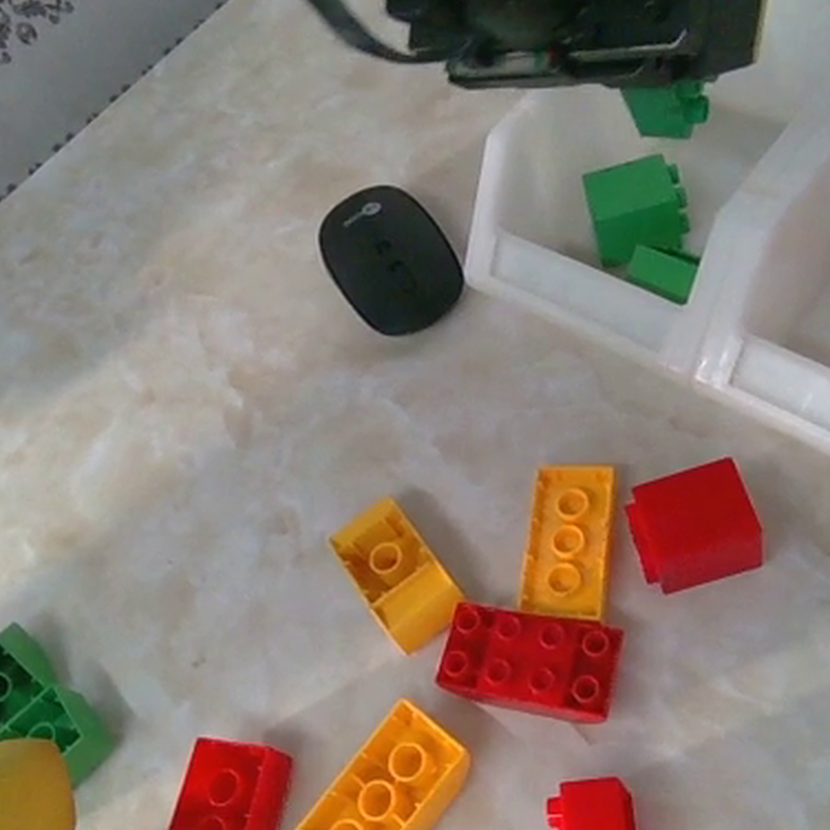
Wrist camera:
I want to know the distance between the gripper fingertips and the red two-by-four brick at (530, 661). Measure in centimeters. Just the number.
21.8
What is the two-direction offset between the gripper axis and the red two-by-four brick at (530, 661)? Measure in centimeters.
1.3 right; 12.7 down
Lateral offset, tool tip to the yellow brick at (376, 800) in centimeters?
4.1 left
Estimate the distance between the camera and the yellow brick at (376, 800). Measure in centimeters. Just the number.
30.0
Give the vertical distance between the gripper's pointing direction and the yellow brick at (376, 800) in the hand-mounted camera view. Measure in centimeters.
16.6 down
